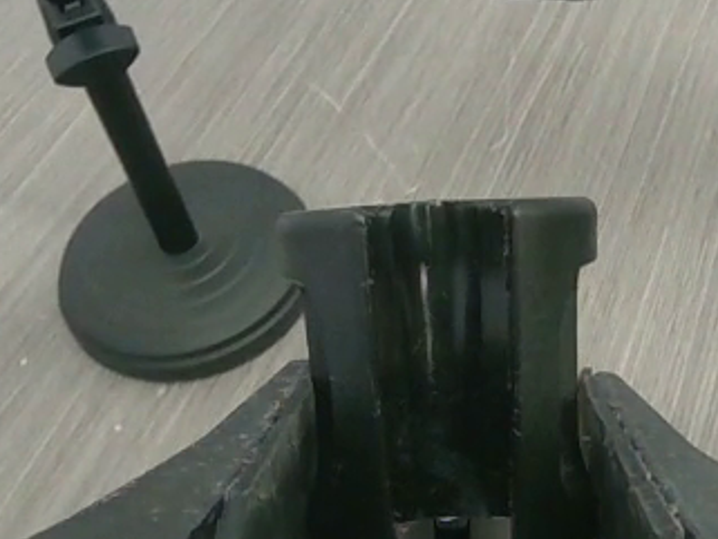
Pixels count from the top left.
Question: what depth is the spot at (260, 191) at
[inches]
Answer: 17.4 inches or so.

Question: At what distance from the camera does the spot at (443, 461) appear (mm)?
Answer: Its depth is about 124 millimetres.

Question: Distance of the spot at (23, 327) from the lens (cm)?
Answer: 43.0 centimetres or so.

